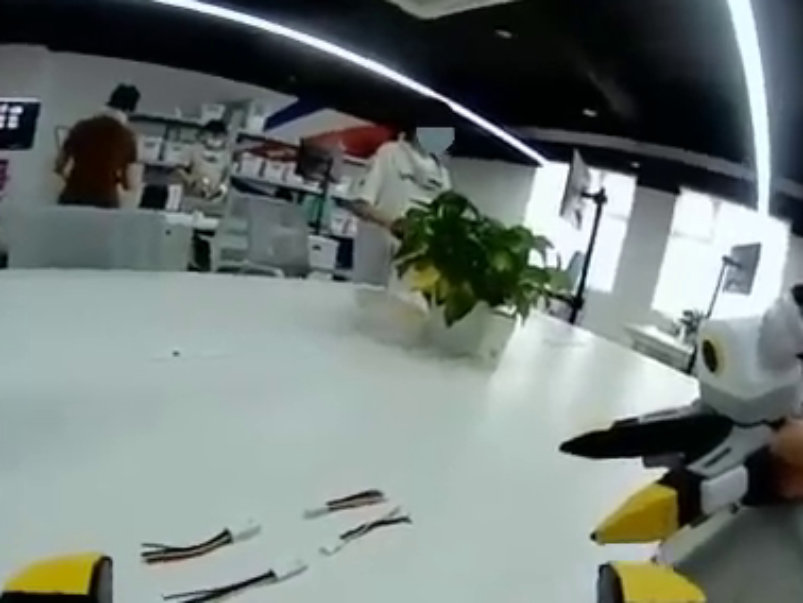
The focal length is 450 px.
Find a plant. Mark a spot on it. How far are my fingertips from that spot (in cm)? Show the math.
Where the fingertips would meet: pixel (356, 528), depth: about 12.4 cm
Plant: pixel (464, 260), depth: about 84.0 cm
Forward = object depth - fingertip depth = 84.0 - 12.4 = 71.6 cm
Right of the fingertips: about 19.3 cm
Down from the fingertips: about -23.4 cm
Straight-line distance = sqrt(forward^2 + right^2 + down^2) = sqrt(71.6^2 + 19.3^2 + (-23.4)^2) = 77.8 cm
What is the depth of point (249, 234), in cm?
281.3
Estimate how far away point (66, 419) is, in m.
0.372
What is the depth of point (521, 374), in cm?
90.3
